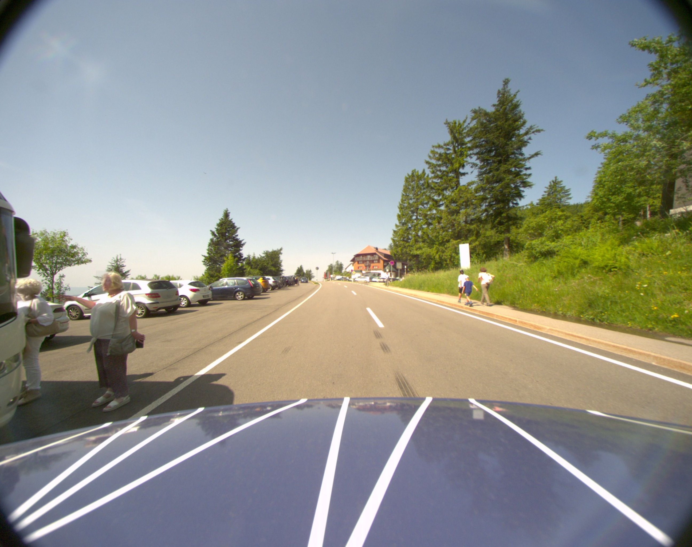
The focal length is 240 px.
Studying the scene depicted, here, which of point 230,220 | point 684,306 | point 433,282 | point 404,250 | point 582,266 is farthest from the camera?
point 404,250

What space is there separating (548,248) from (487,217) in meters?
20.5

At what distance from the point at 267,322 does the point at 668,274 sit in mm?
12286

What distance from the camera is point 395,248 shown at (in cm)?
3937

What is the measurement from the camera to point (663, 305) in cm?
628

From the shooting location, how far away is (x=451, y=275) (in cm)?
1765

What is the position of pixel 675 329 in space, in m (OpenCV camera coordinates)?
(7.42, 1.20, 5.50)

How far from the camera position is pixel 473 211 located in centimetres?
3010

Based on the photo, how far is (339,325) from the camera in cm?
796

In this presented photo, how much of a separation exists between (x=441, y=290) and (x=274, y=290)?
17431 millimetres

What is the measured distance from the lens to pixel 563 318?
814cm

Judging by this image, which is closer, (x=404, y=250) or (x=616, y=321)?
(x=616, y=321)

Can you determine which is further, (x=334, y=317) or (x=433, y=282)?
(x=433, y=282)

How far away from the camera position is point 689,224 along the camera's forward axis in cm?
784

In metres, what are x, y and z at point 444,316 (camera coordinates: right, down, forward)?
(3.73, 1.53, 9.30)

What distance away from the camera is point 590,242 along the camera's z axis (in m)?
10.2

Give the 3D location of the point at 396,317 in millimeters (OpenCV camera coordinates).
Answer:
(1853, 1558, 9142)

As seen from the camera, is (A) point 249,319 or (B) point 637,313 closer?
(B) point 637,313

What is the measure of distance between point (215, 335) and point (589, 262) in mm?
13247

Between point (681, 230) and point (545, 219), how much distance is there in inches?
174

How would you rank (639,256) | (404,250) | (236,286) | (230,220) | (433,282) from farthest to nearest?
1. (404,250)
2. (230,220)
3. (433,282)
4. (236,286)
5. (639,256)

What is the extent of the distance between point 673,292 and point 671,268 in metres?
1.03

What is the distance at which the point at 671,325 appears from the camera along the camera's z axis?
556 cm
